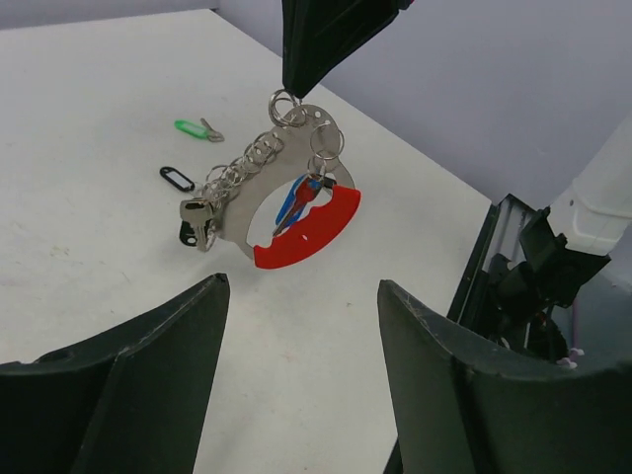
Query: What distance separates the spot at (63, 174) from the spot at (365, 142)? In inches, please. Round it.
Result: Approx. 18 in.
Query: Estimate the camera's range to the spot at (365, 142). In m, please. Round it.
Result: Approx. 0.68 m.
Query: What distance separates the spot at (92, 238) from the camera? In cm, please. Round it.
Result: Approx. 37 cm.
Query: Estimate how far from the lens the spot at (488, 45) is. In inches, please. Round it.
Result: Approx. 25 in.
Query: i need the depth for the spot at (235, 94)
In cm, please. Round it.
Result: Approx. 63 cm.
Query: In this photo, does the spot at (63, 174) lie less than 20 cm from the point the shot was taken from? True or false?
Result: False.
